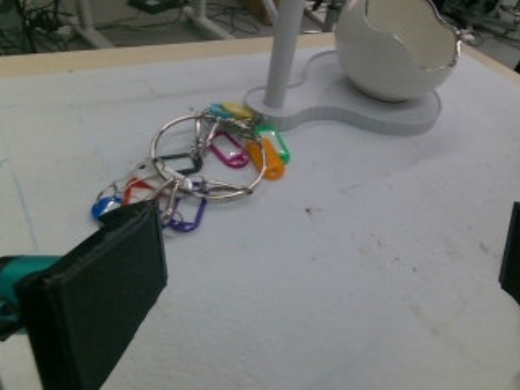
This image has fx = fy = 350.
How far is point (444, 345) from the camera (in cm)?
21.3
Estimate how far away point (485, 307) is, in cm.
24.0
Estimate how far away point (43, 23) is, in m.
1.575
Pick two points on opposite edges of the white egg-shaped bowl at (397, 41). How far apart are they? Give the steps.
Real size ~ 13.4 cm
Edges: (337, 51), (459, 51)
Size in pixels = 459 - 337 = 122 px
